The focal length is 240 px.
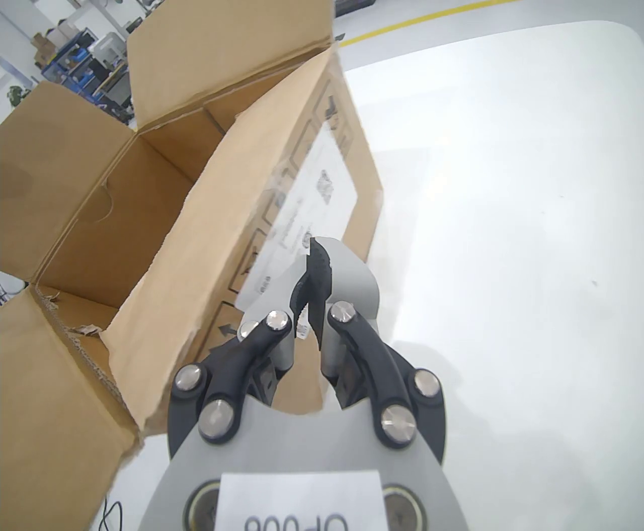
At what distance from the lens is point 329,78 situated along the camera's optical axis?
15.3cm

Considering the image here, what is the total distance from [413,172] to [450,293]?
0.15m

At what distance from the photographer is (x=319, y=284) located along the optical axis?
4.38 inches

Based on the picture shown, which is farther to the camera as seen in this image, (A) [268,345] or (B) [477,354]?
(B) [477,354]

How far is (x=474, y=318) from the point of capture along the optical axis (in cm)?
18.2

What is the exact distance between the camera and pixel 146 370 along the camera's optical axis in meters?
0.11

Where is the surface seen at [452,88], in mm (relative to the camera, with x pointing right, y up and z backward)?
(186, 223, -301)

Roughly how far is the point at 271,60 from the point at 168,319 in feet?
0.65

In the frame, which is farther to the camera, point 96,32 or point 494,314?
point 96,32

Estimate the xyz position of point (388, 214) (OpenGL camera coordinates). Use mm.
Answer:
(82, 45, -260)

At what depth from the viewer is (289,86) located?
166 millimetres

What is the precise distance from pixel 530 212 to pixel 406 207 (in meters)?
0.11

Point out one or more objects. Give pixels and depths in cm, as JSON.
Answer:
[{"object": "labelled outer wall", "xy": [311, 200], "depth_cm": 15.7}]

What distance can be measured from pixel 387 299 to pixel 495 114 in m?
0.24

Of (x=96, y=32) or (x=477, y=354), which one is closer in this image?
(x=477, y=354)

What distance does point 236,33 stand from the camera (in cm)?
19.0

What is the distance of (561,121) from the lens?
21.3 cm

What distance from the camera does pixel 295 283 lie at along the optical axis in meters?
0.11
